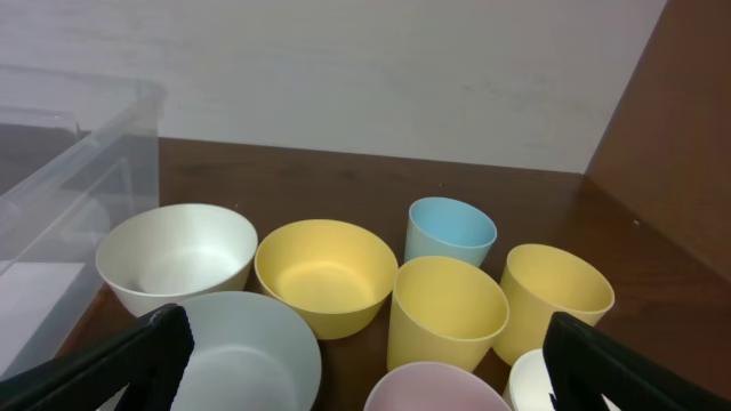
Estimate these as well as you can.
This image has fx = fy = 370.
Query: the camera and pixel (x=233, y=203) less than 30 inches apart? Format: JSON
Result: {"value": true}
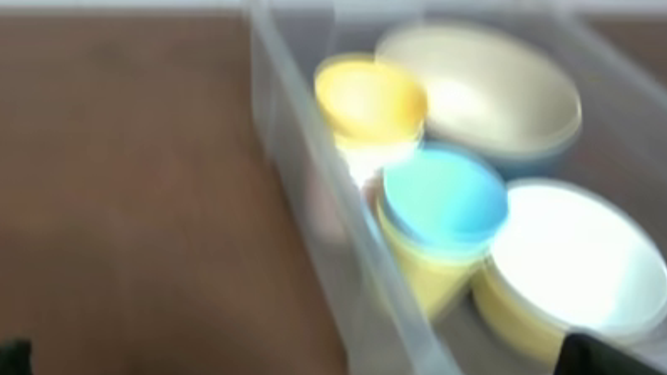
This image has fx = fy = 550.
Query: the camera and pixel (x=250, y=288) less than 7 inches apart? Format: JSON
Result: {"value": false}
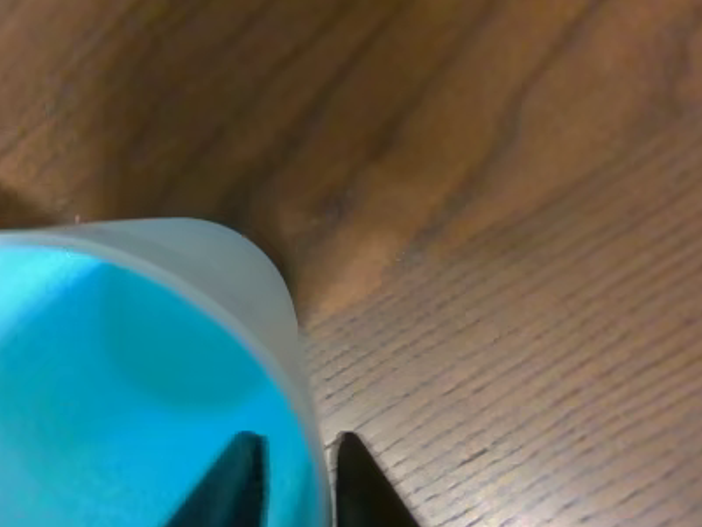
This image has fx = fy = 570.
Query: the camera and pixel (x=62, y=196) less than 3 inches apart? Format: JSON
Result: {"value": false}
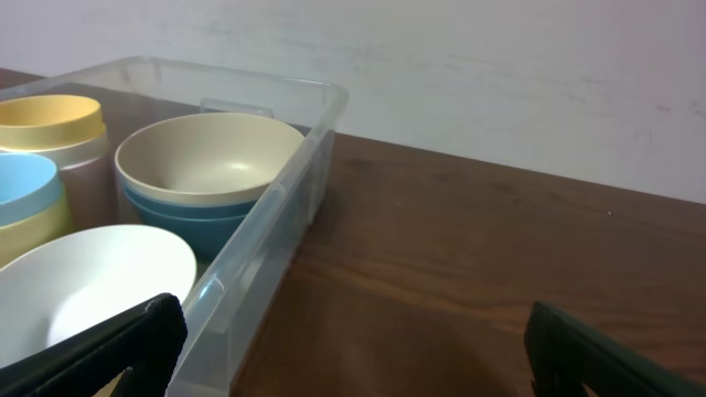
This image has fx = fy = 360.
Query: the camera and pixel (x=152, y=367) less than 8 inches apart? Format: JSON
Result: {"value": true}
